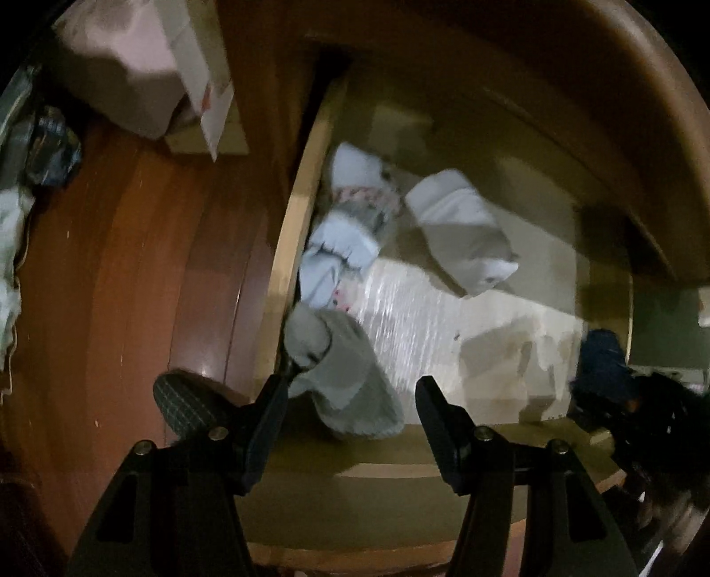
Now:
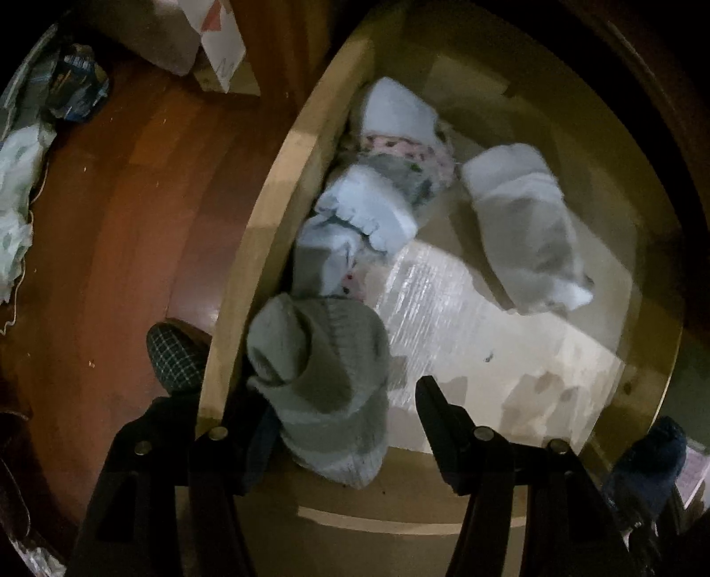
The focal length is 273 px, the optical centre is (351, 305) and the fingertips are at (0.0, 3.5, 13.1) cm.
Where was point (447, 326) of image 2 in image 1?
[417, 317]
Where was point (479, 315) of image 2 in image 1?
[440, 305]
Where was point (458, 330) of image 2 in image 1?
[426, 319]
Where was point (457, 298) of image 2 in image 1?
[420, 294]
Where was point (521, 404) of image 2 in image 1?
[494, 370]
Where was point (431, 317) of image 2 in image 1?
[403, 312]
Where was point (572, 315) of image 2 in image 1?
[517, 289]
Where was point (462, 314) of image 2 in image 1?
[427, 306]
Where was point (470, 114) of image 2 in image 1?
[407, 151]
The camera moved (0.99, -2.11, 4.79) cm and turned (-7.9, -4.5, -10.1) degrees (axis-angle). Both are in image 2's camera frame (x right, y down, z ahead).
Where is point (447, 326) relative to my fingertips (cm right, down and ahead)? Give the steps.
In image 1: (417, 317)
Lens distortion: small
Corrected for the turn = (417, 317) rotated by (7.9, 4.5, 10.1) degrees = (440, 293)
Disparity in y = 293 - 326 = -33 px
Pixels from centre = 293 - 305 = -12 px
Depth = (focal length × move down - pixels from centre × move ahead) / disparity = (273 × (-2.11) - (-12) × 4.79) / (-33) = (-576.03 - (-57.48)) / (-33) = -518.55 / (-33) = 15.7 cm
Right of the camera ≈ 5.7 cm
Down from the camera ≈ 1.3 cm
Offset = (right, down, depth) - fingertips = (5.7, 1.3, 15.7) - (0.0, 3.5, 13.1) = (5.7, -2.2, 2.6) cm
Would closing now pinch that exact spot? no
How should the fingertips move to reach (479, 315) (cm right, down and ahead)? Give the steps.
In image 1: (440, 305)
Lens distortion: small
Corrected for the turn = (440, 305) rotated by (7.9, 4.5, 10.1) degrees = (467, 285)
Disparity in y = 285 - 315 = -30 px
Pixels from centre = 285 - 305 = -20 px
Depth = (focal length × move down - pixels from centre × move ahead) / disparity = (273 × (-2.11) - (-20) × 4.79) / (-30) = (-576.03 - (-95.8)) / (-30) = -480.23 / (-30) = 16.0 cm
Right of the camera ≈ 8.1 cm
Down from the camera ≈ 0.7 cm
Offset = (right, down, depth) - fingertips = (8.1, 0.7, 16.0) - (0.0, 3.5, 13.1) = (8.1, -2.8, 2.9) cm
Would closing now pinch that exact spot? no
